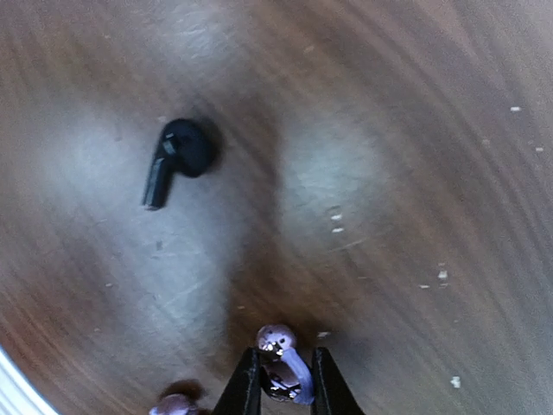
What's the distance to the loose bud at 173,404 from the camera position? 4 inches
How much distance separates the camera from the black bud at 177,156? 3 inches
The point at 157,322 vs the point at 342,388, which is nearer the lens? the point at 342,388
